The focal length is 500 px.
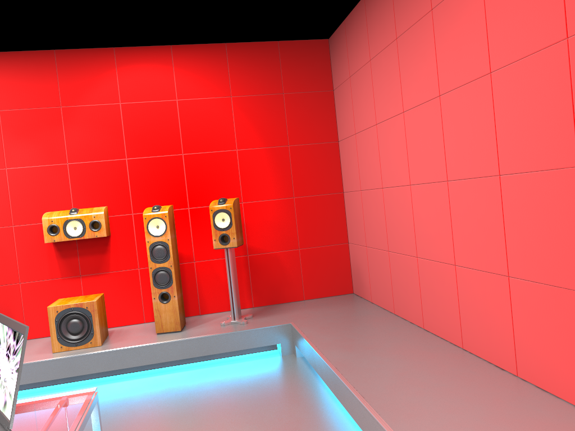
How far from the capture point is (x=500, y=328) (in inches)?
101

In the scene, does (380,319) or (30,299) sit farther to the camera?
(30,299)

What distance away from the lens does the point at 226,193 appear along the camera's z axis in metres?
4.66

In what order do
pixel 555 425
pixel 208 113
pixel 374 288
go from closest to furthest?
pixel 555 425, pixel 374 288, pixel 208 113

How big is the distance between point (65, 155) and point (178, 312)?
67.8 inches

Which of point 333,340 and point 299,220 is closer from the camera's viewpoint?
point 333,340

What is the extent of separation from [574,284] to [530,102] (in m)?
0.79

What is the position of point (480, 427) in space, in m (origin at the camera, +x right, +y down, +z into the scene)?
(0.78, 0.85, 2.00)

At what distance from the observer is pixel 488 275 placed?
2.61 m

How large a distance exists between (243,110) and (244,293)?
5.68ft

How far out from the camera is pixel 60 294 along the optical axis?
4.39 m

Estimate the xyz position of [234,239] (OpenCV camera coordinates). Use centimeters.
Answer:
(-43, 20, 410)

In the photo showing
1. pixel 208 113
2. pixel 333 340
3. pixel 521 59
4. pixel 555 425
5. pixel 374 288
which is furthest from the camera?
pixel 208 113

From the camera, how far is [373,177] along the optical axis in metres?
4.07

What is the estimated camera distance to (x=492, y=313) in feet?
8.59

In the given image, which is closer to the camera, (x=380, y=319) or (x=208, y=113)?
(x=380, y=319)

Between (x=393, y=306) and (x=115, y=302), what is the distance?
2441 millimetres

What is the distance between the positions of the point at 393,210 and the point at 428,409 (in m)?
1.78

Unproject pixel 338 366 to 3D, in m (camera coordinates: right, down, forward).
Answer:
(0.29, 0.87, 2.87)

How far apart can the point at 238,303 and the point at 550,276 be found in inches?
104

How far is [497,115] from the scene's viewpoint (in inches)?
94.5

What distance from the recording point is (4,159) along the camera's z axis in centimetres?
429

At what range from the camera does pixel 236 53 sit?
466cm
